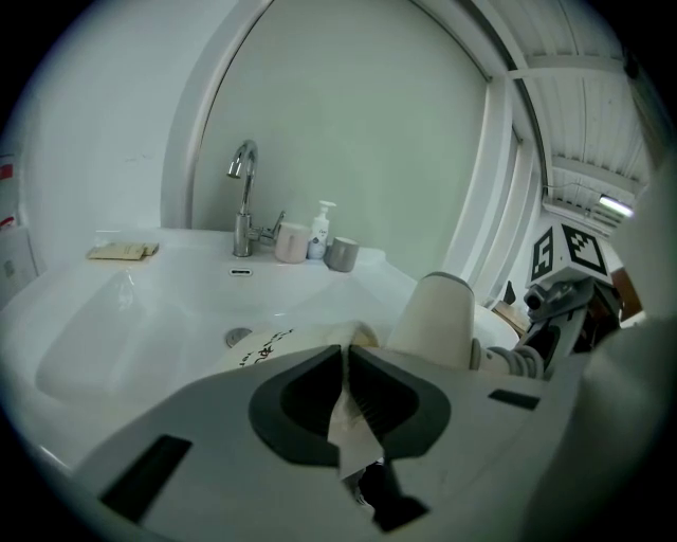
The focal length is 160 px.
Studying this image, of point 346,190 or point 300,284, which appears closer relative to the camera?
point 300,284

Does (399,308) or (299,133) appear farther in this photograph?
(299,133)

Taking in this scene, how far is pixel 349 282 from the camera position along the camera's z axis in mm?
464

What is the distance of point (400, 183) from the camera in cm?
70.0

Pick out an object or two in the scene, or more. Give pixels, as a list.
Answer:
- barrel (434, 319)
- bag (276, 344)

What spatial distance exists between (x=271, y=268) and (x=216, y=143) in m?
0.489

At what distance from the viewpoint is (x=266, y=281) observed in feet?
1.237

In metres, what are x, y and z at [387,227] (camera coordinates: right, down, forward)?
(0.234, -0.215, 0.774)

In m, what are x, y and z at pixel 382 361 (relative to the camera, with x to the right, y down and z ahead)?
(0.023, 0.051, 0.079)

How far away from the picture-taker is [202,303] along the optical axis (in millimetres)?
311

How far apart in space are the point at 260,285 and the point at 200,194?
418mm

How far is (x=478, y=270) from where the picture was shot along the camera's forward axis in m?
1.029

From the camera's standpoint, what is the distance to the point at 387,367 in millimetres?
71

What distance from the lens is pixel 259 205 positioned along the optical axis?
0.515 meters

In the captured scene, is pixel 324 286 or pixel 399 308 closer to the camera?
pixel 399 308

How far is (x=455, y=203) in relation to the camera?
0.929 meters

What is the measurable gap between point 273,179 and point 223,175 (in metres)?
0.176

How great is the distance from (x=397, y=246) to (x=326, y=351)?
2.776 feet
